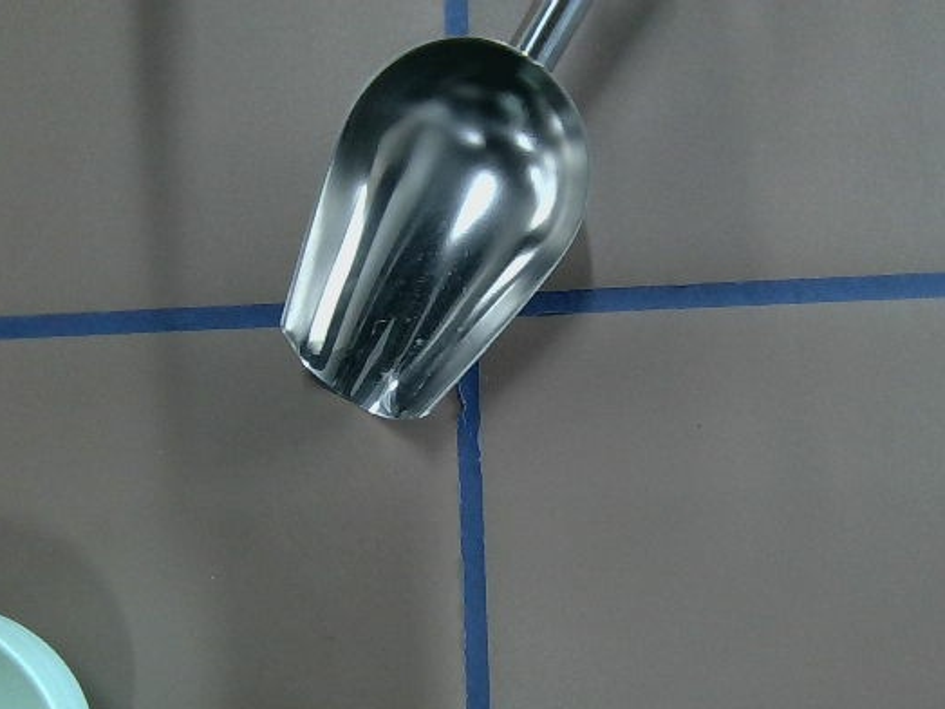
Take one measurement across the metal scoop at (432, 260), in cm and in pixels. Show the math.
Actual size ≈ 15.0 cm
Edges: (381, 417), (505, 44)
Apparent size = √((505 − 381)² + (417 − 44)²) = 393 px
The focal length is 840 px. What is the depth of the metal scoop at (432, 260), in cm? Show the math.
Distance from the camera = focal length × actual size ÷ apparent size = 840 × 15.0 ÷ 393 = 32.1 cm
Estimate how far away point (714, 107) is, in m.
0.345
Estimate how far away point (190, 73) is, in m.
0.359
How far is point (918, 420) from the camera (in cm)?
34.1
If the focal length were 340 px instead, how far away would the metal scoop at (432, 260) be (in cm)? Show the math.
Distance from the camera = focal length × actual size ÷ apparent size = 340 × 15.0 ÷ 393 = 13.0 cm
